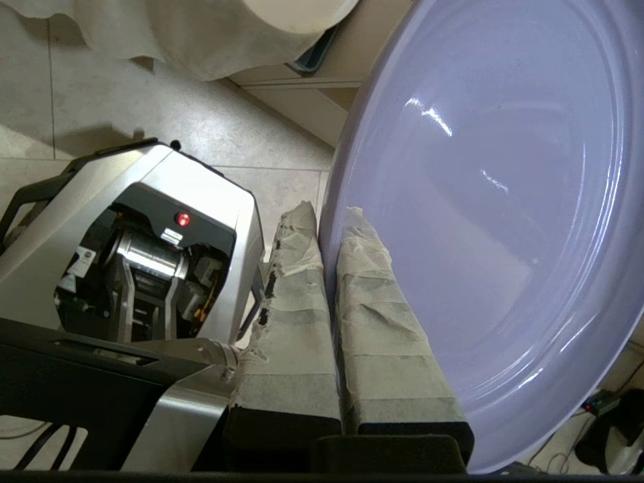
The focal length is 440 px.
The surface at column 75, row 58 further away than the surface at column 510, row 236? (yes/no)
yes
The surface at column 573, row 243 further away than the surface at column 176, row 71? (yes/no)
no
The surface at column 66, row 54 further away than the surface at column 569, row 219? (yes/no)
yes
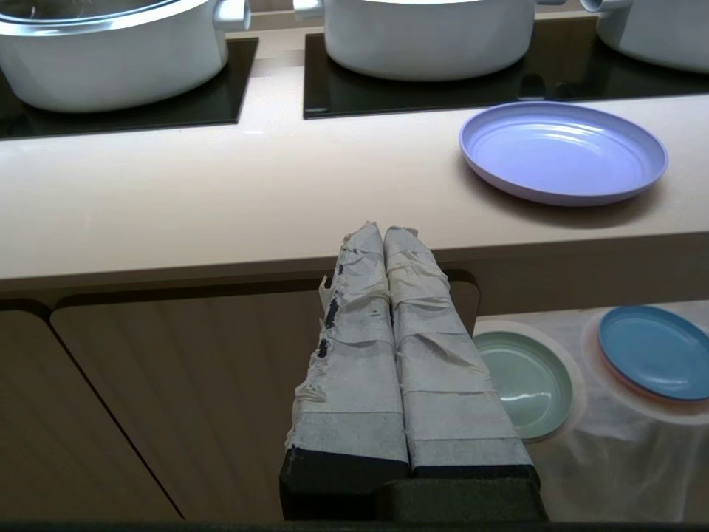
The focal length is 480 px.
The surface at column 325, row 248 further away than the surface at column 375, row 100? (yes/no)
no
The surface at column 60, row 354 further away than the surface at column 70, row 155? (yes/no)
no
